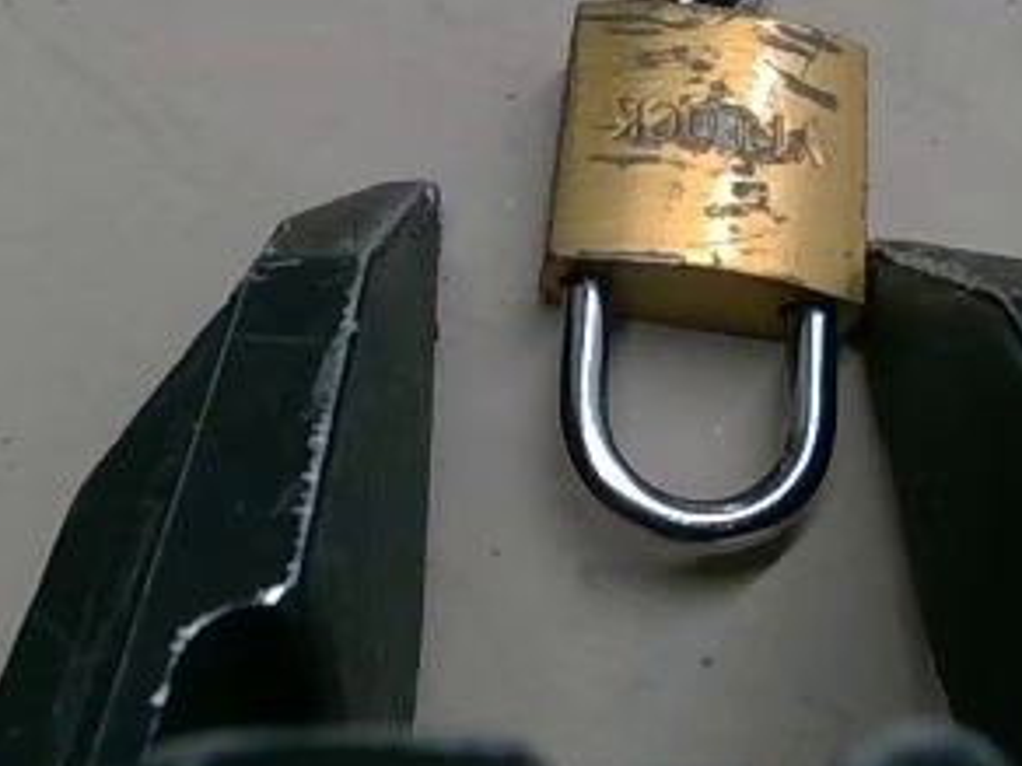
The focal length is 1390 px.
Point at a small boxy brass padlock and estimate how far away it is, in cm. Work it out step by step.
Pixel: (708, 208)
Endpoints: (550, 208), (863, 246)
Size in pixels = √((863 − 550)² + (246 − 208)²) = 315 px
Real size ≈ 2.3 cm
Depth = focal length × real size ÷ size in pixels = 1390 × 2.3 ÷ 315 = 10.1 cm
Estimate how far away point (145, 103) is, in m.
0.112
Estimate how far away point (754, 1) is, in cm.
11.9
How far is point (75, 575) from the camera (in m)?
0.065
